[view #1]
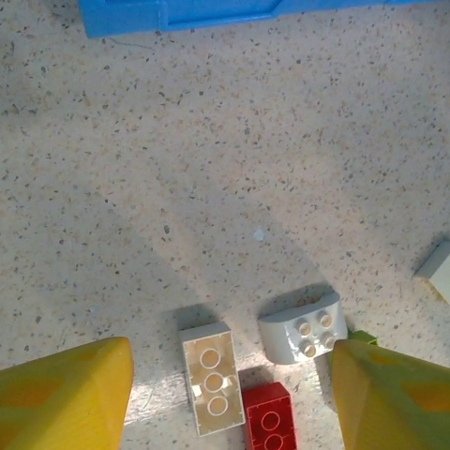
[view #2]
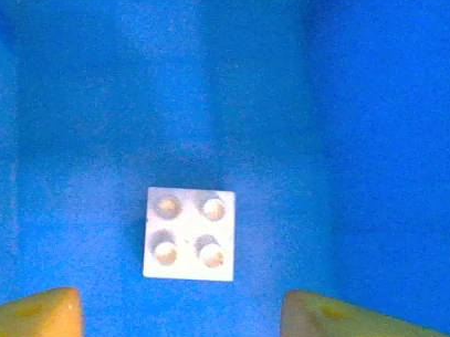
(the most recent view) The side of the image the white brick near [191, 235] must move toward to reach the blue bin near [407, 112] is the right.
